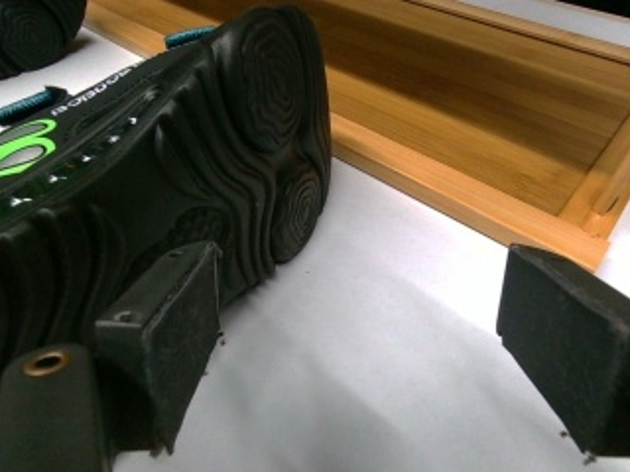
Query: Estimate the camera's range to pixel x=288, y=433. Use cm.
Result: 12.8 cm
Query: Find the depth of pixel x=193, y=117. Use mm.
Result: 105 mm
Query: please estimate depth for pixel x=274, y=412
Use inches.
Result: 5.2 in
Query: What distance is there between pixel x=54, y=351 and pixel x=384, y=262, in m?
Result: 0.130 m
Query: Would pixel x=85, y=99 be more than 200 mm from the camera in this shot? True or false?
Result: false
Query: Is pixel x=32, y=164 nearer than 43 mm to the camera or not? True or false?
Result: false
